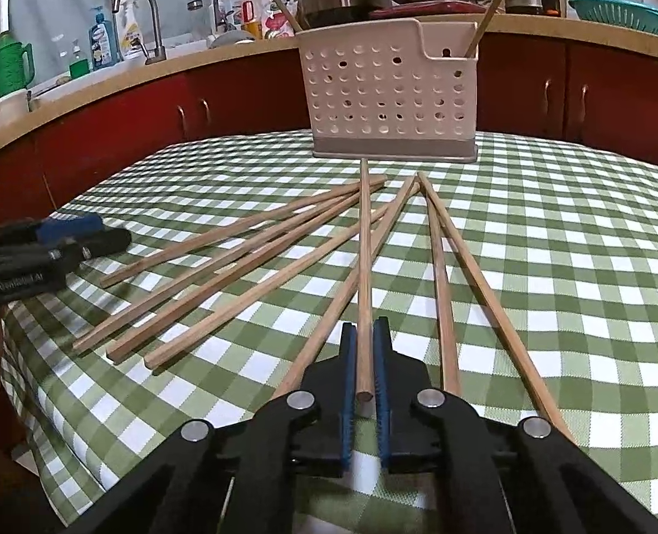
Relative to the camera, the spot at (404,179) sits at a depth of 0.291 m.
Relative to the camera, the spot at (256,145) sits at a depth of 0.475 m.
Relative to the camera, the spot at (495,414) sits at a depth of 0.106 m.
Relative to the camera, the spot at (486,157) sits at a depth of 0.317 m.
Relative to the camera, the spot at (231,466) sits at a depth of 0.068 m.
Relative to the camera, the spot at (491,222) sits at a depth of 0.214 m.
